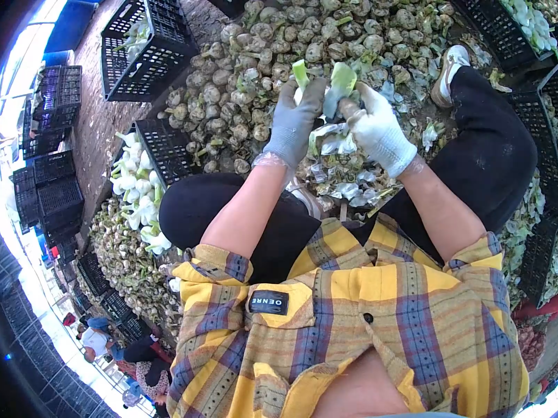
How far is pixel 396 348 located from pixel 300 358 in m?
0.090

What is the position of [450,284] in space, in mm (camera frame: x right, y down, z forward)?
(183, 84, 167)

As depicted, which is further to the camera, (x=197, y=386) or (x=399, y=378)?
(x=197, y=386)

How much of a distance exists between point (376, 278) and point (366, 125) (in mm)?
180

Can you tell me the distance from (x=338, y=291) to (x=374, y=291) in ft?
0.132

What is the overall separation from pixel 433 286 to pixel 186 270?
29.8 cm

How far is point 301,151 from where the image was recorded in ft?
0.931

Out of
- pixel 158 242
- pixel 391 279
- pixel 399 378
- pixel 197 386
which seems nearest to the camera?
pixel 399 378

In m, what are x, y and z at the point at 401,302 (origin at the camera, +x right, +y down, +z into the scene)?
(0.123, 0.099, 0.180)

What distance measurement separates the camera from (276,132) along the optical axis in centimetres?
27.7

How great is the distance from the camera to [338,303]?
20.6cm

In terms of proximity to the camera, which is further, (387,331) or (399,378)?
(387,331)

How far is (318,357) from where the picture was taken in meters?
0.167

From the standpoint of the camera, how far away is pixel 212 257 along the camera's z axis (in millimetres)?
270

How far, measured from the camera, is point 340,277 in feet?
0.787

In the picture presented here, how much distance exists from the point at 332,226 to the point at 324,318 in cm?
20.4

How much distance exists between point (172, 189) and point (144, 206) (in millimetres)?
380

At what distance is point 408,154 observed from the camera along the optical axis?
0.219m

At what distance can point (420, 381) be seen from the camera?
10.8 cm

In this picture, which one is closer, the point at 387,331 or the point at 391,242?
the point at 387,331

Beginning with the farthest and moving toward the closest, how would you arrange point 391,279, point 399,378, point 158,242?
point 158,242, point 391,279, point 399,378

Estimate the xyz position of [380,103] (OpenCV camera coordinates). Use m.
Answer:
(0.120, -0.129, 0.218)

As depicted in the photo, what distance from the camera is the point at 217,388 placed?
0.470 feet
